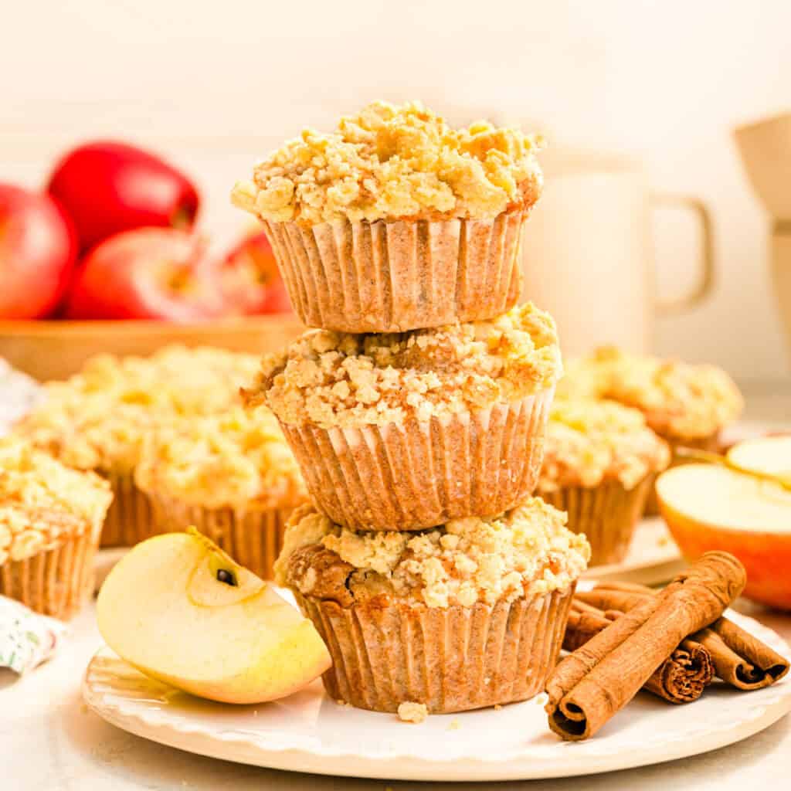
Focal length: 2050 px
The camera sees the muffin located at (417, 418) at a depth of 52.7 cm.
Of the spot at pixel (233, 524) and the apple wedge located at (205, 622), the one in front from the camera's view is the apple wedge located at (205, 622).
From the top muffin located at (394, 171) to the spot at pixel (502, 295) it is 4.8 cm.
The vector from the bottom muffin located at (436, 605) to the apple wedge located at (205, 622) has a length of 6.1 cm.
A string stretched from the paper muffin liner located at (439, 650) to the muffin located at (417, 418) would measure 6.2 cm.
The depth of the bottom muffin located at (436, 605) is 53.1 cm.
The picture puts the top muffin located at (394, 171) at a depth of 51.5 cm.
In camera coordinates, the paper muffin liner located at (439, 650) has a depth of 53.8 cm.
